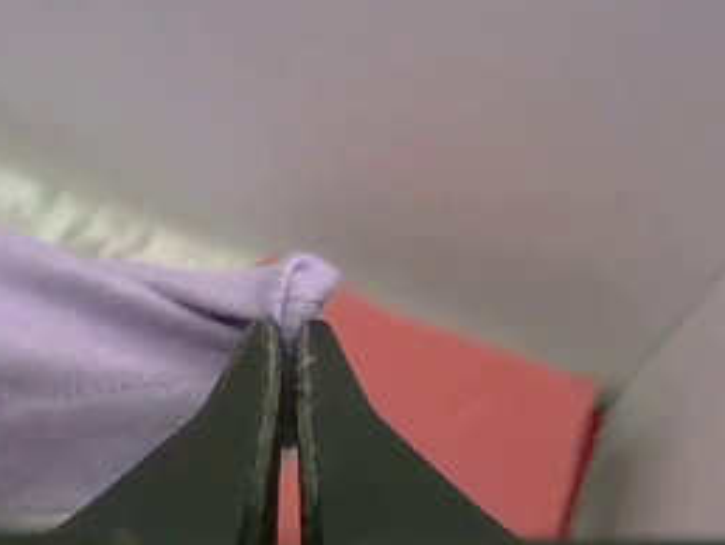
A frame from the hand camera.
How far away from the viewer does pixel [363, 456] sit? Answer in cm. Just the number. 10
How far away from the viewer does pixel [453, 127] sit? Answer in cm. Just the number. 77
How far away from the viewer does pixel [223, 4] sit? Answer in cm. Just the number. 74
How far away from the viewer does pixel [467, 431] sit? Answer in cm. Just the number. 75
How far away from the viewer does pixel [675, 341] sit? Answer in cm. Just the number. 84
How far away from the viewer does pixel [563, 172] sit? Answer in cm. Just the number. 77
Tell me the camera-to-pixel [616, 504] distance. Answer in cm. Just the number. 81
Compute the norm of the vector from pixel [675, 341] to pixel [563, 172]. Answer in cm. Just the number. 16
